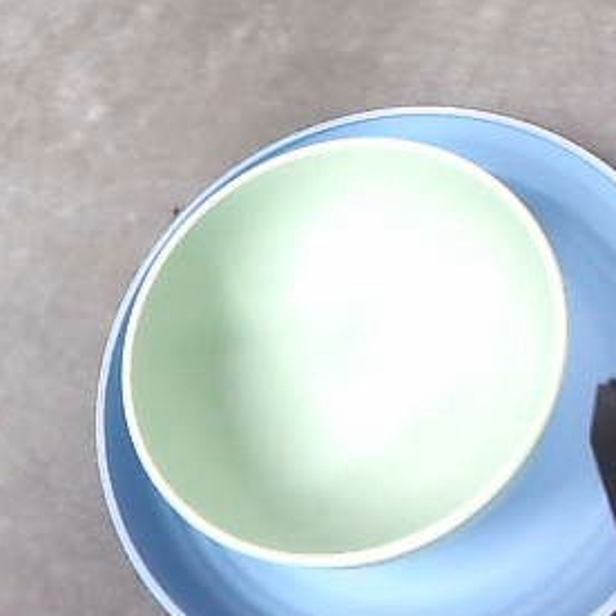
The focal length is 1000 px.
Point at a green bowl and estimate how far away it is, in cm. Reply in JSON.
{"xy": [347, 331], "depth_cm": 33.7}
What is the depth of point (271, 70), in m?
0.444
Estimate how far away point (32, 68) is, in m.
0.508
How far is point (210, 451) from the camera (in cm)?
31.1
